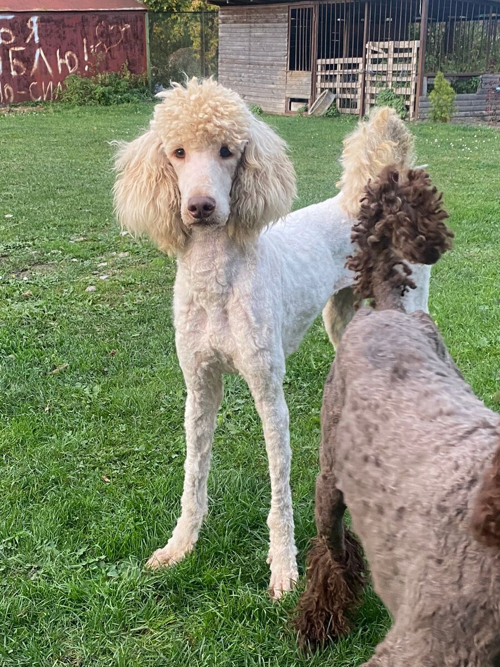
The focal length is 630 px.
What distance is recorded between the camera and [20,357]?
4.39m

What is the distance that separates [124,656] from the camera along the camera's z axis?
2.33 m

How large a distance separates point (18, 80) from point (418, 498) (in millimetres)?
21239

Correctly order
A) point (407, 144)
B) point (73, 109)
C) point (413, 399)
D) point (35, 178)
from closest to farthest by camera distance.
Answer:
1. point (413, 399)
2. point (407, 144)
3. point (35, 178)
4. point (73, 109)

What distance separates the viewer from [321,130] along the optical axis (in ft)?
48.8

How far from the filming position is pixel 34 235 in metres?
7.05

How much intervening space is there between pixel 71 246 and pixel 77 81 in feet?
48.5

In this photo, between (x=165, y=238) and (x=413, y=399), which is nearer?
(x=413, y=399)

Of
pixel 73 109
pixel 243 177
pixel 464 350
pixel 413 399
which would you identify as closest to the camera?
pixel 413 399

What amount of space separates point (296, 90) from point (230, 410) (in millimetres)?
17677

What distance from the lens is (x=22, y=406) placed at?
387cm

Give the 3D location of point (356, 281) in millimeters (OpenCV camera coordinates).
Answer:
(423, -207, 2506)

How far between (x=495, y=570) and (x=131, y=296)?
450 centimetres

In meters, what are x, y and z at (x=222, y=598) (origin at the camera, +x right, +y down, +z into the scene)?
(-0.11, 1.08, 2.56)

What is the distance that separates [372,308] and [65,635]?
1.72m

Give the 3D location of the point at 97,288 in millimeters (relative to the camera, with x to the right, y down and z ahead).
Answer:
(-1375, -403, 5684)

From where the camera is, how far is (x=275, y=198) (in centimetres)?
262

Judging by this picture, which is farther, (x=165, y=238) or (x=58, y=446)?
(x=58, y=446)

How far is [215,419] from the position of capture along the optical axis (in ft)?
9.52

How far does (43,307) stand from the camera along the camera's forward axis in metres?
5.20

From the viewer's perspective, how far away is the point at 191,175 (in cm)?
244

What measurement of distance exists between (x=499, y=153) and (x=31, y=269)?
947 cm

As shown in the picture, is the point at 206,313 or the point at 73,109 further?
the point at 73,109
